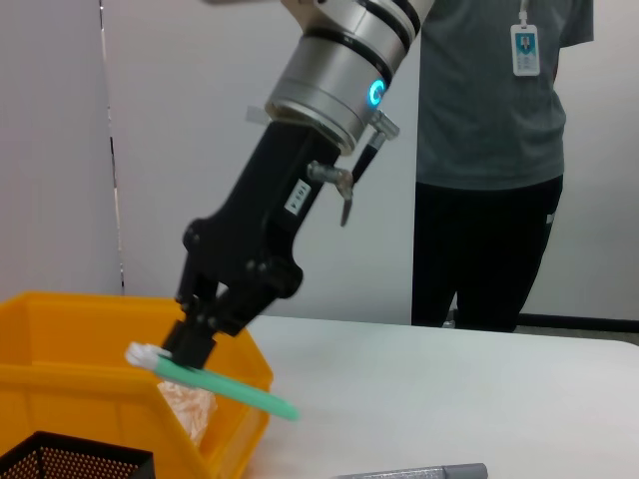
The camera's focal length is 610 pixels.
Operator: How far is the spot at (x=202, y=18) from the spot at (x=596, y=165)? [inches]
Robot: 81.1 in
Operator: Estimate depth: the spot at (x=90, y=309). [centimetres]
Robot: 50.1 cm
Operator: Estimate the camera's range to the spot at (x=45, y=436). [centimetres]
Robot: 32.0 cm
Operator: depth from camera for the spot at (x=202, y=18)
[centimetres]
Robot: 75.0 cm
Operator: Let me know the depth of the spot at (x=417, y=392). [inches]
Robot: 23.3 in
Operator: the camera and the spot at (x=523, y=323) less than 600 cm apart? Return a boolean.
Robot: true
